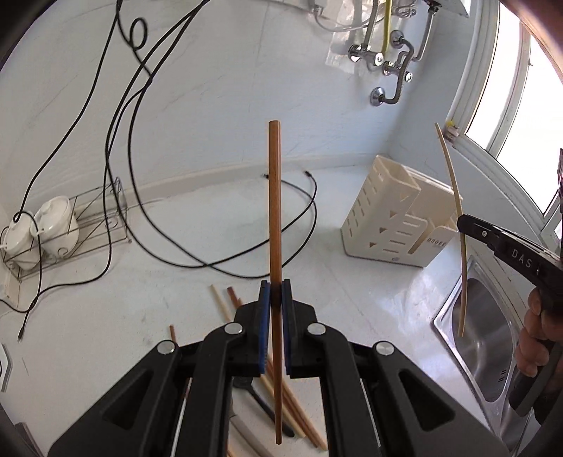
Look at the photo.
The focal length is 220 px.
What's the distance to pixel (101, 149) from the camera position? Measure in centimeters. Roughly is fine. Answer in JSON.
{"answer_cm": 26}
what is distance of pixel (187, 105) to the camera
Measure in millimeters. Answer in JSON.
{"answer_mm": 300}
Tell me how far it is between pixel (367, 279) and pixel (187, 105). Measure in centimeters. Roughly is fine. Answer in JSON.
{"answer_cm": 44}
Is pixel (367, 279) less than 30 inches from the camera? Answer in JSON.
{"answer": true}
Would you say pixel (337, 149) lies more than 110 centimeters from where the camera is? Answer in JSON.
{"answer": false}
